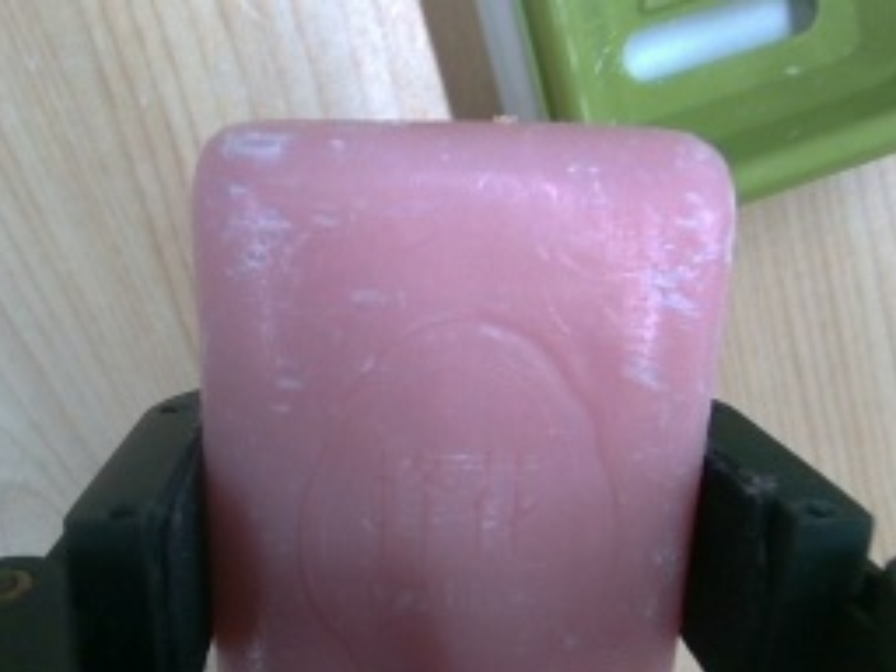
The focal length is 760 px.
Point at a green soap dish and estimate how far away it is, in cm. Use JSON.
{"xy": [880, 71], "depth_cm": 15.1}
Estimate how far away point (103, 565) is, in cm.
6.3
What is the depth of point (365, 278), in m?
0.06
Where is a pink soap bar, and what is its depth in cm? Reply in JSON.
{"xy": [460, 271], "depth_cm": 6.3}
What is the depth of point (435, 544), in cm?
6.9
